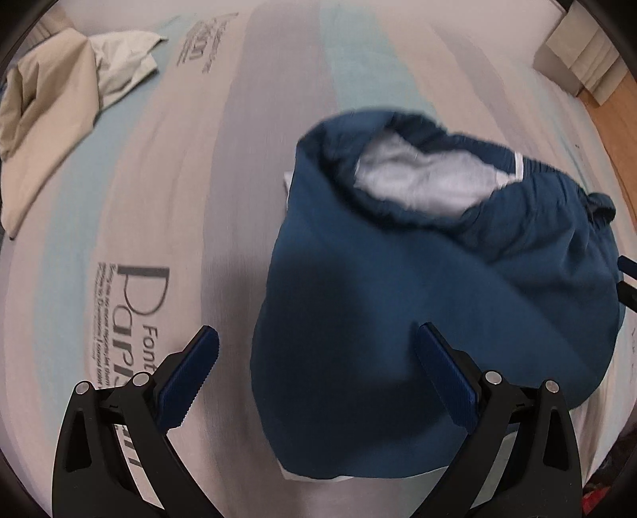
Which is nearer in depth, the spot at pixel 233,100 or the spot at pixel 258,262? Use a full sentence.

Comparing how far the spot at pixel 233,100 and the spot at pixel 258,262 are from the camera, the nearer is the spot at pixel 258,262.

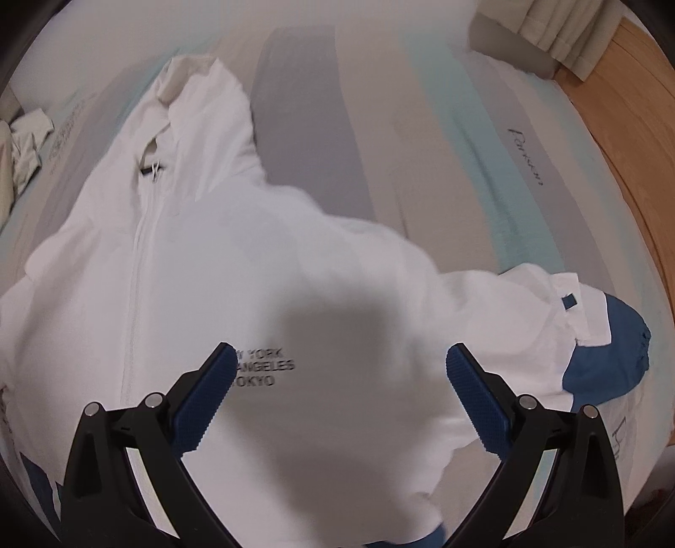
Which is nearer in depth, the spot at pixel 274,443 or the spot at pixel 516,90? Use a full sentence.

Comparing how far the spot at pixel 274,443 and the spot at pixel 516,90 are from the camera, the nearer is the spot at pixel 274,443.

